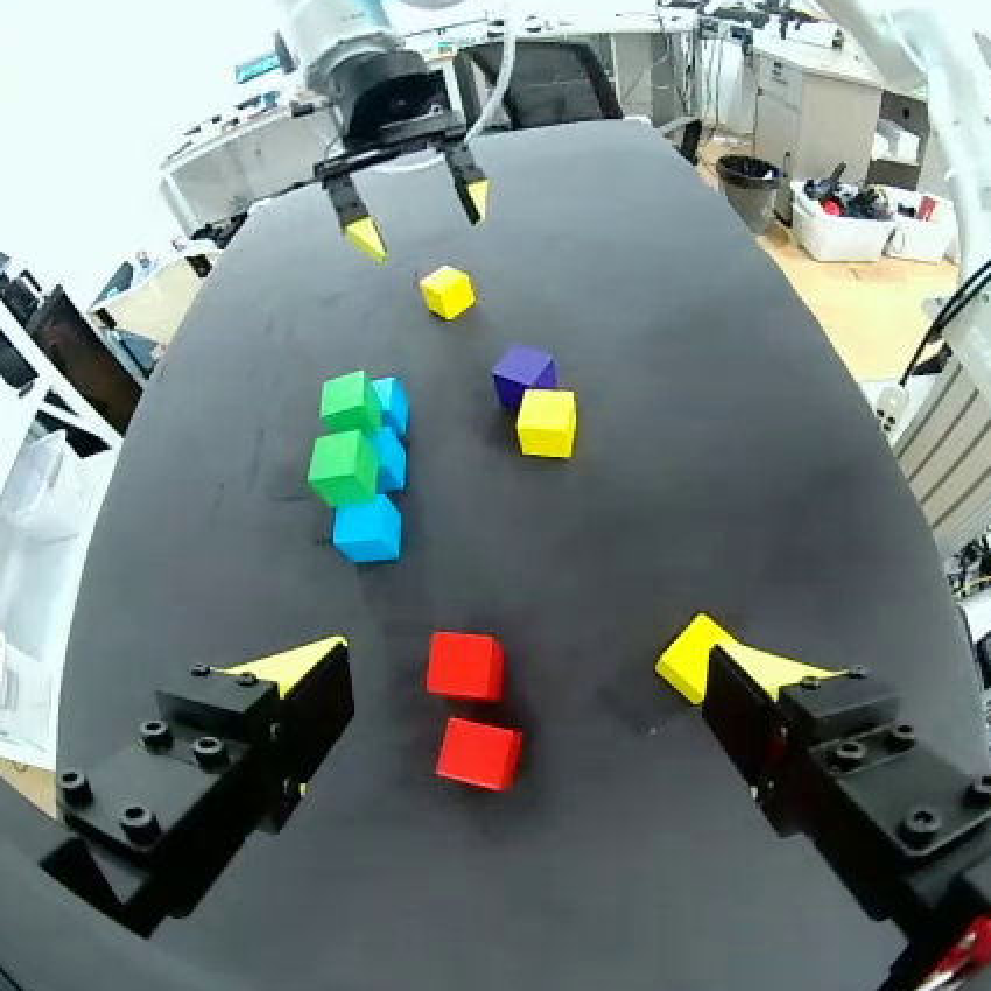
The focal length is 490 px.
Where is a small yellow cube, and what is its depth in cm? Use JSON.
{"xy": [546, 411], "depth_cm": 29.2}
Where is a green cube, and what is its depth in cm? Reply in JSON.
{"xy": [346, 462], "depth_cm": 25.5}
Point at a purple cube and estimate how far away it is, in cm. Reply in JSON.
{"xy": [528, 369], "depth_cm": 31.2}
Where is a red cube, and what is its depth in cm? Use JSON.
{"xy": [481, 754], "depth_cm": 19.2}
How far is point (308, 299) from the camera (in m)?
0.463
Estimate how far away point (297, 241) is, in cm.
55.5
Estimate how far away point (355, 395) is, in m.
0.282
